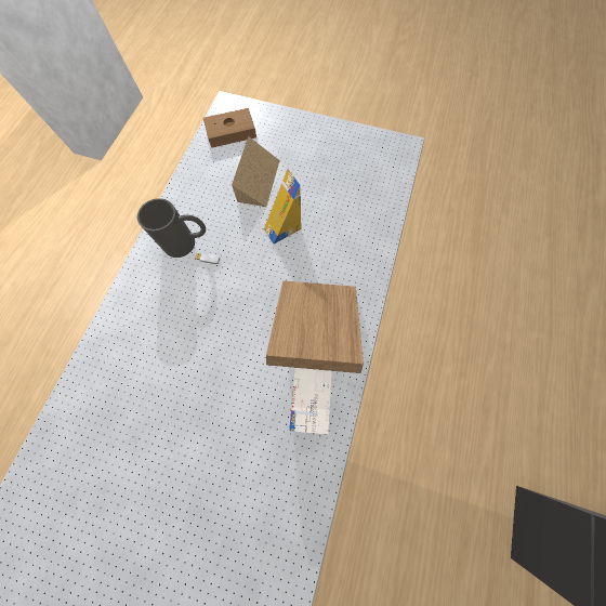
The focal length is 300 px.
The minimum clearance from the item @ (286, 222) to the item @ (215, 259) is 0.106 m.
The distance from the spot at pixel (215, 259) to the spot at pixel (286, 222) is 0.157 m.
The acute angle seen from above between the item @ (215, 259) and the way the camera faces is 77 deg.
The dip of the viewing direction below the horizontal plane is 71 deg.
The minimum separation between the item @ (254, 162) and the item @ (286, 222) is 0.045 m.
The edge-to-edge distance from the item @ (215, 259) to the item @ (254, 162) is 0.134 m.
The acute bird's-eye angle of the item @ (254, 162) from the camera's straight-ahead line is 13 deg.
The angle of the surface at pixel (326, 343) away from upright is 58 deg.
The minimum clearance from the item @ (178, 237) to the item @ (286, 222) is 0.115 m.
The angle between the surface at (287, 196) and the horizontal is 64 deg.
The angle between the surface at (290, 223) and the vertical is 0 deg.
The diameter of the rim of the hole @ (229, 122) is 0.026 m.
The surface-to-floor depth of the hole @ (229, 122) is 0.011 m.
